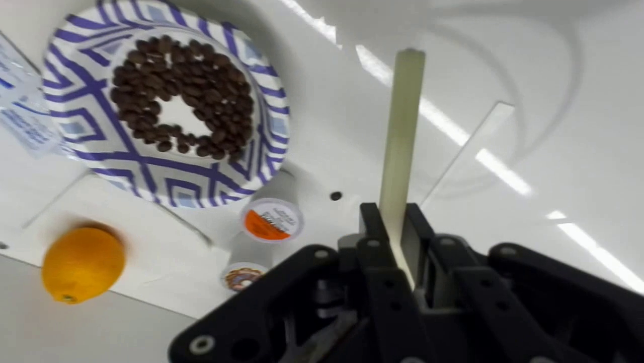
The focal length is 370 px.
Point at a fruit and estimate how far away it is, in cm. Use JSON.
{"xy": [83, 263], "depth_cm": 31.1}
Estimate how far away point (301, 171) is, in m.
0.313
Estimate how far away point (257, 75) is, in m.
0.219
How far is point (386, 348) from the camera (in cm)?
7.3
